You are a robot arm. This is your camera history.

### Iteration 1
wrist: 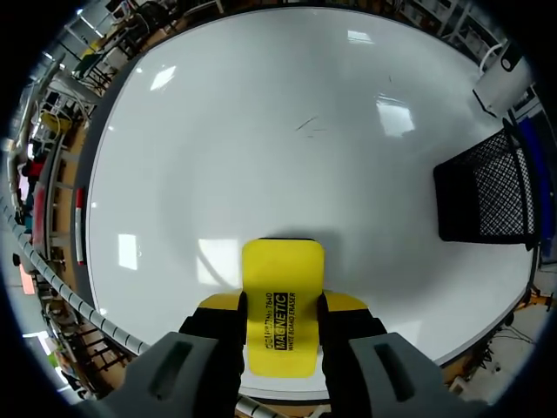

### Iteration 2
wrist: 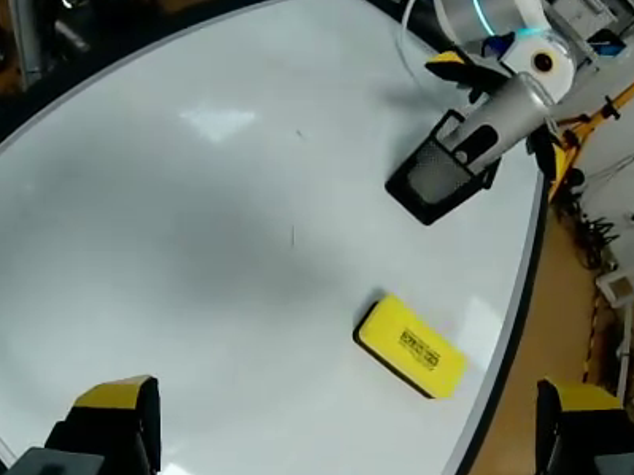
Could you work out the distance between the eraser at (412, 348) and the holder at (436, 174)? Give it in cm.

17.3

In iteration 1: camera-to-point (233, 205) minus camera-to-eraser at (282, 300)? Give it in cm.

4.8

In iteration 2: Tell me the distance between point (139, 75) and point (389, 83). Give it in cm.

35.9

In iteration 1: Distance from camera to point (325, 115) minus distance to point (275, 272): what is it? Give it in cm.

4.6

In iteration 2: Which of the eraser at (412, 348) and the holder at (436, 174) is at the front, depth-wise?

eraser

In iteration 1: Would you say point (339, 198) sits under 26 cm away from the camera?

yes

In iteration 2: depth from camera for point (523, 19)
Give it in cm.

33.3

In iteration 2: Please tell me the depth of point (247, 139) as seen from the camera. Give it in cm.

33.9

